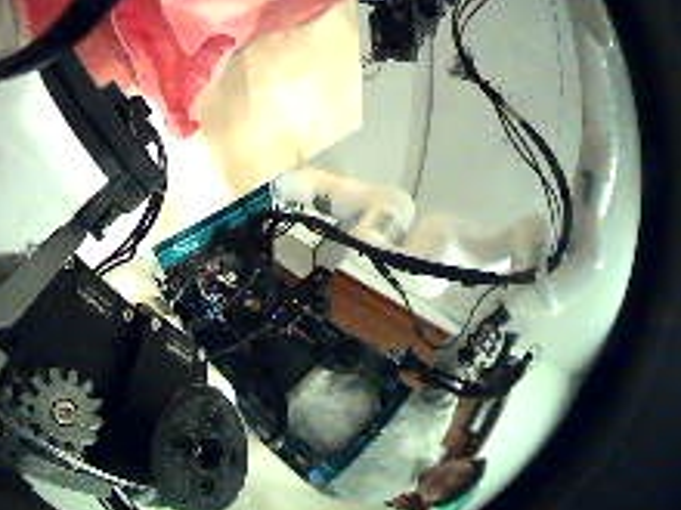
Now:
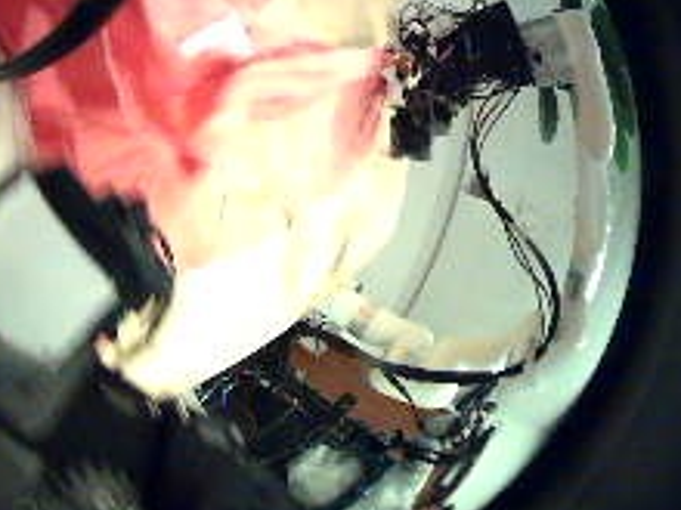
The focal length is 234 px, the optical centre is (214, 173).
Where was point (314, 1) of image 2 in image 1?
out of view
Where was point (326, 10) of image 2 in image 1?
out of view
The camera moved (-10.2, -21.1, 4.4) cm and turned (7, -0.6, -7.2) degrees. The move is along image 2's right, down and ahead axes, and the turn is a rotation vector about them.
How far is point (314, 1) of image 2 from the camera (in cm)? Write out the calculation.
In image 1: out of view, so can't triangulate
Depth ≈ 24.6 cm
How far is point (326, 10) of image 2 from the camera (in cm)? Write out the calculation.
In image 1: out of view, so can't triangulate
Depth ≈ 26.1 cm
